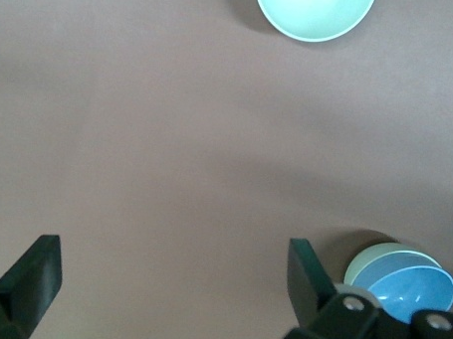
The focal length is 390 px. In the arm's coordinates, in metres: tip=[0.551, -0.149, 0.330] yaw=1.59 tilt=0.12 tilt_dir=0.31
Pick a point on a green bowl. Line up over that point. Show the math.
Green bowl: at (361, 261)
Where the gripper would land: (182, 110)
Error right in the picture: about 0.230 m
Error up in the picture: about -0.201 m
Picture right, in the arm's axes = (cos(yaw), sin(yaw)) = (cos(1.59), sin(1.59)) = (-0.019, 1.000)
Picture up, in the arm's axes = (-sin(yaw), cos(yaw)) = (-1.000, -0.019)
Move = error right * picture right + error up * picture up = 0.230 * (-0.019, 1.000) + (-0.201) * (-1.000, -0.019) = (0.197, 0.234) m
Target = tip + move = (0.551, -0.149) + (0.197, 0.234) = (0.748, 0.085) m
Length of the move = sqrt(0.197^2 + 0.234^2) = 0.306 m
Lined up before the move (within 0.02 m)? 0.306 >= 0.02, so no
